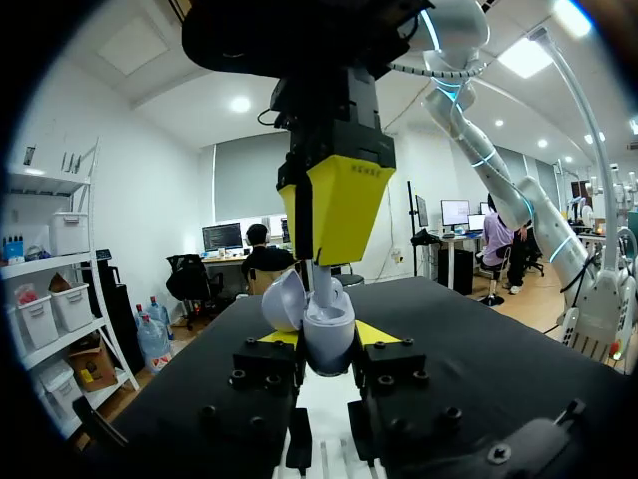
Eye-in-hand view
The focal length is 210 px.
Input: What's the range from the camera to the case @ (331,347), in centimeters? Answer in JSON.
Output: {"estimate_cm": 8.4}
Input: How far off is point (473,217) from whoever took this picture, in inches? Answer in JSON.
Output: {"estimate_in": 93.6}
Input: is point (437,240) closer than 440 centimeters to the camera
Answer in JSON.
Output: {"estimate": true}
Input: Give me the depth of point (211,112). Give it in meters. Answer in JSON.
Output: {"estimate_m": 1.930}
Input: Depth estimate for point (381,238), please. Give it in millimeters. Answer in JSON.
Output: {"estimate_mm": 2970}
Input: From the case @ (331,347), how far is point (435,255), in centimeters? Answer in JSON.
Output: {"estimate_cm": 290.8}
